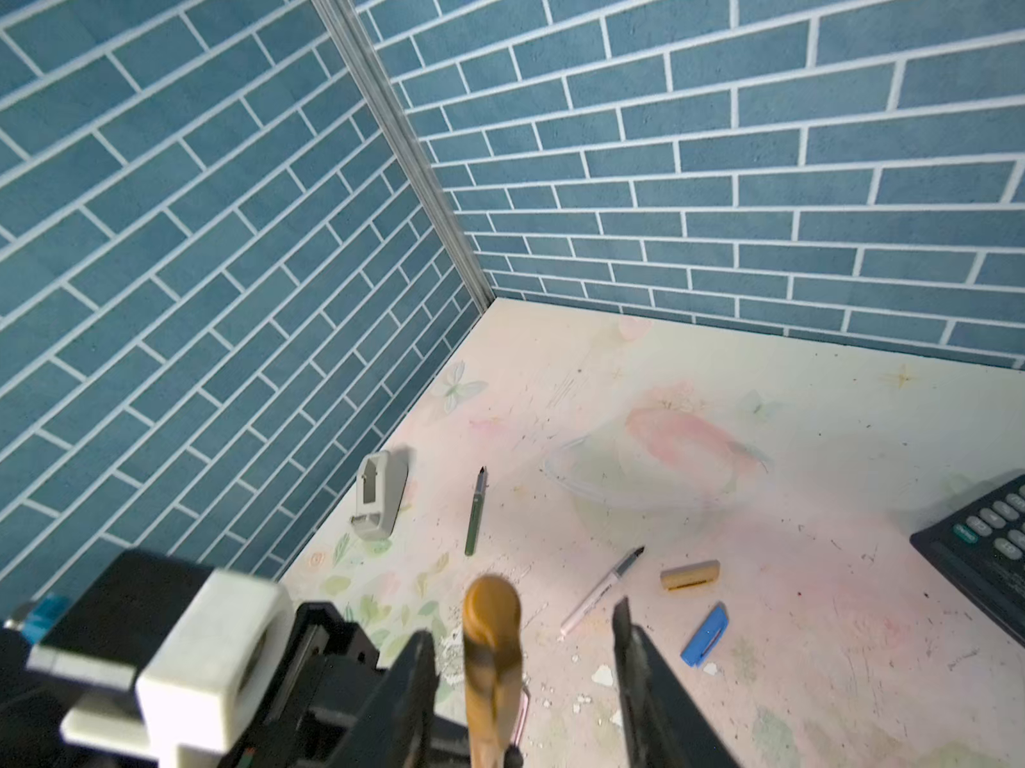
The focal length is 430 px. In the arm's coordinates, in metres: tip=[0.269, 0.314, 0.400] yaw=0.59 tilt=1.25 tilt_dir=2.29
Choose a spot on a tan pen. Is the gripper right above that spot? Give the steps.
Tan pen: pixel (490, 708)
Going straight down, the gripper lands at: (515, 649)
Offset right in the image ~ -0.012 m
Offset up in the image ~ -0.007 m
Image right, in the arm's axes = (cos(yaw), sin(yaw)) = (cos(0.59), sin(0.59)) = (0.831, 0.556)
Image up, in the arm's axes = (-sin(yaw), cos(yaw)) = (-0.556, 0.831)
Move = offset right * image right + offset up * image up = -0.012 * (0.831, 0.556) + (-0.007) * (-0.556, 0.831) = (-0.006, -0.012) m
Goal = tip + move = (0.269, 0.314) + (-0.006, -0.012) = (0.263, 0.302) m
Length of the move = sqrt((-0.006)**2 + (-0.012)**2) = 0.013 m
Lined up (within 0.02 m)? 0.013 < 0.02, so yes
